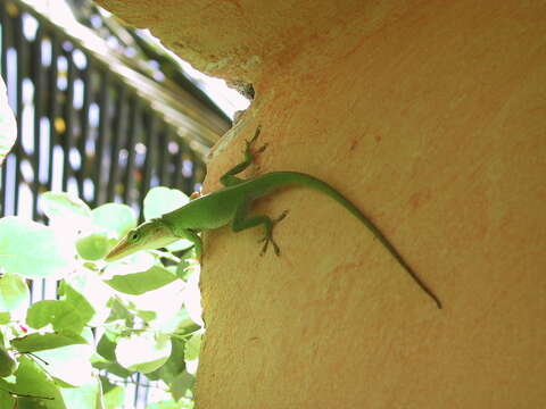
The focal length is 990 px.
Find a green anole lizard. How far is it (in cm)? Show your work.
Position in the image: (237, 214)
Opposite edges: (105, 257), (362, 214)
Span in the image = √((362 - 105)² + (257 - 214)²) = 261 px
Physical span ≈ 10.6 cm
Distance from the camera = focal length × physical span / span in the image = 990 × 10.6 / 261 = 40.2 cm
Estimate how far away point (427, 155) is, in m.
0.318
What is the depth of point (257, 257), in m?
0.360
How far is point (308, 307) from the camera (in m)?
0.332
